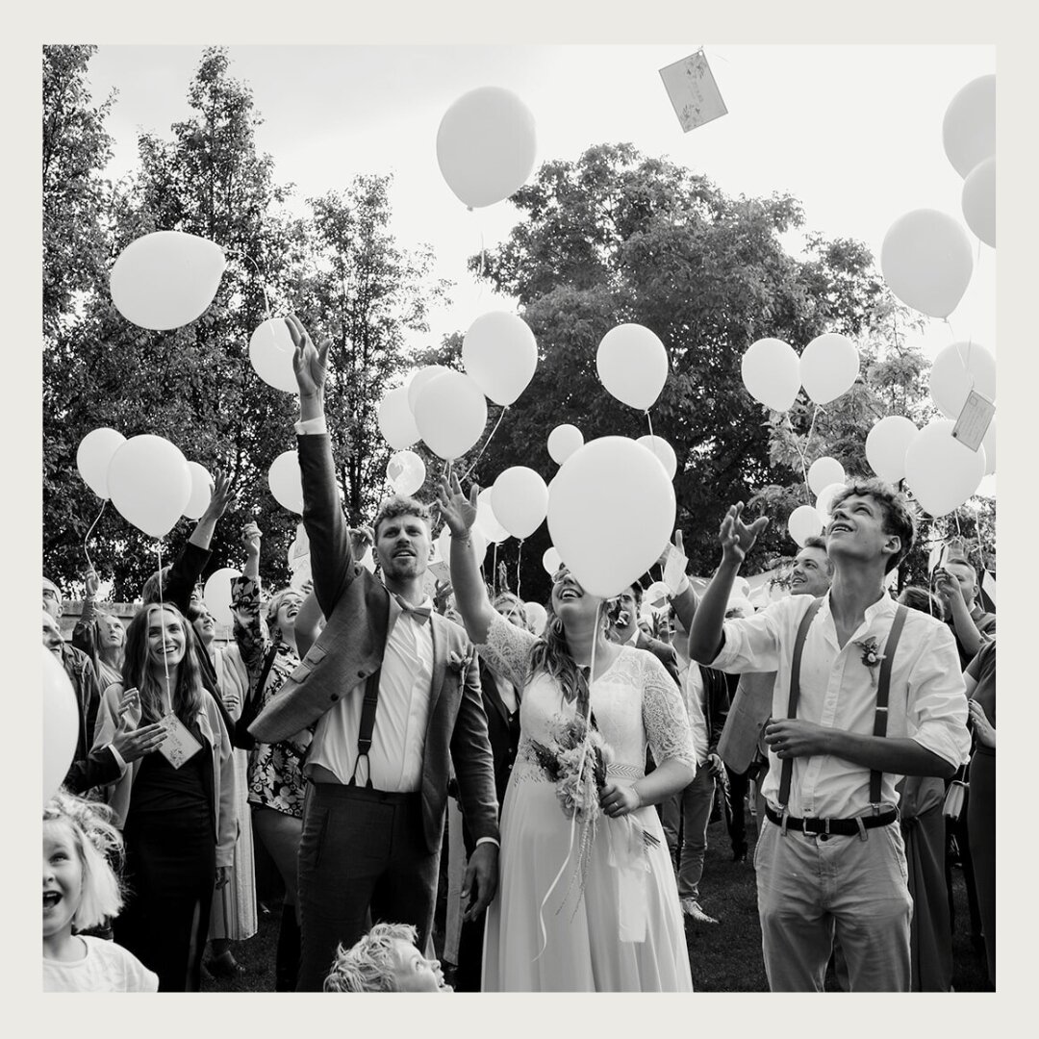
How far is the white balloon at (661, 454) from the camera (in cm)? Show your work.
Edge pixels: (640, 437), (675, 476)
True size: about 35.3 cm
Apparent size = sqrt((675 - 640)^2 + (476 - 437)^2) = 52 px
Focal length: about 1030 px
Depth = focal length * true size / apparent size = 1030 * 35.3 / 52 = 699.2 cm
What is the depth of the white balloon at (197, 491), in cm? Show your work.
Edge pixels: (201, 464), (196, 520)
True size: about 30.8 cm
Apparent size = sqrt((201 - 196)^2 + (520 - 464)^2) = 56 px
Depth = focal length * true size / apparent size = 1030 * 30.8 / 56 = 566.5 cm
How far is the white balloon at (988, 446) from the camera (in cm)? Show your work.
Edge pixels: (991, 421), (990, 476)
True size: about 29.4 cm
Apparent size = sqrt((991 - 990)^2 + (476 - 421)^2) = 55 px
Depth = focal length * true size / apparent size = 1030 * 29.4 / 55 = 550.6 cm
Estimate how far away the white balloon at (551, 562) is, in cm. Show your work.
Edge pixels: (552, 546), (552, 577)
True size: about 32.9 cm
Apparent size = 577 - 546 = 31 px
Depth = focal length * true size / apparent size = 1030 * 32.9 / 31 = 1093.1 cm
